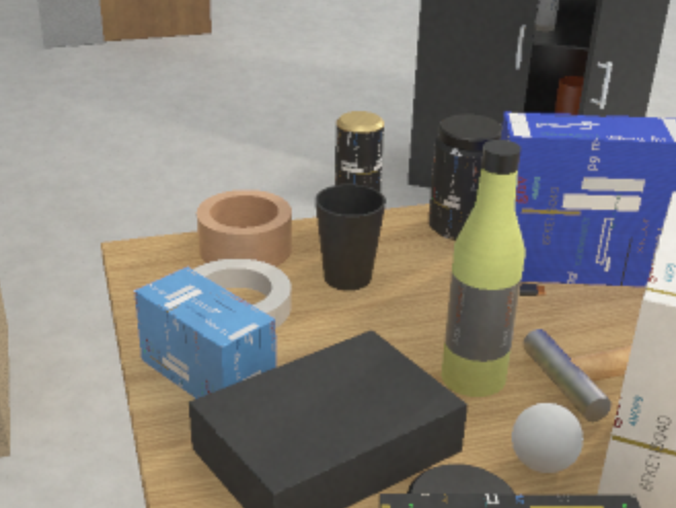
pixel x=549, y=278 z distance from camera: 1.07 meters
nearer of the jar at pixel x=457, y=171 and the ball at pixel x=547, y=439: the ball
the box at pixel x=609, y=190 observed depth: 1.01 meters
distance between pixel x=325, y=474 and pixel x=549, y=278: 0.43 meters
the jar at pixel x=457, y=171 → the box at pixel x=609, y=190 length: 0.17 meters
camera range to pixel x=325, y=474: 0.73 meters
